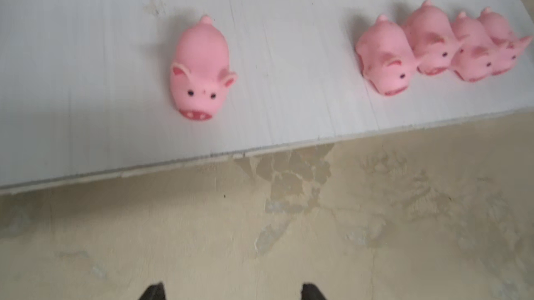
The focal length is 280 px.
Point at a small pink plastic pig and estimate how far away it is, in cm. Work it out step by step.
Pixel: (203, 77)
Opposite edges: (170, 78), (228, 60)
Size in pixels = sqrt((228 - 170)^2 + (78 - 60)^2) = 61 px
True size: about 3.1 cm
Distance = focal length * true size / size in pixels = 280 * 3.1 / 61 = 14.2 cm
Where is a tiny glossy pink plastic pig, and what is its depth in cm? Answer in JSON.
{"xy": [471, 64], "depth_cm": 21.2}
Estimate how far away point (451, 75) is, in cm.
22.6
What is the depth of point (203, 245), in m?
0.197
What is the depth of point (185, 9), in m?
0.176
